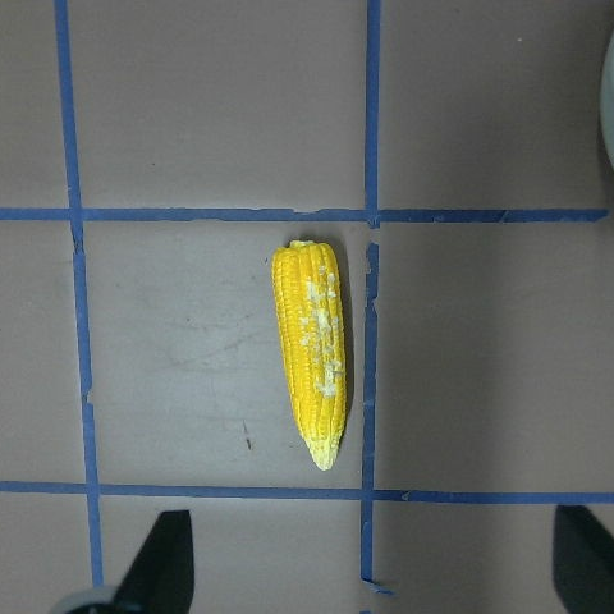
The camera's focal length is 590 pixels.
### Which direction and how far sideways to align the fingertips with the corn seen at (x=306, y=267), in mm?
left 25

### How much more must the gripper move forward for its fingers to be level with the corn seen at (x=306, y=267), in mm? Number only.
297

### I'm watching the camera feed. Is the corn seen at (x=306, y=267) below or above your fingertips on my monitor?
above

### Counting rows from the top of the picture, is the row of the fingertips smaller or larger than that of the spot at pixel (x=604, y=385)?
larger

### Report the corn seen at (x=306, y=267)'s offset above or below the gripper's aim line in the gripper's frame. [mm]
up 58

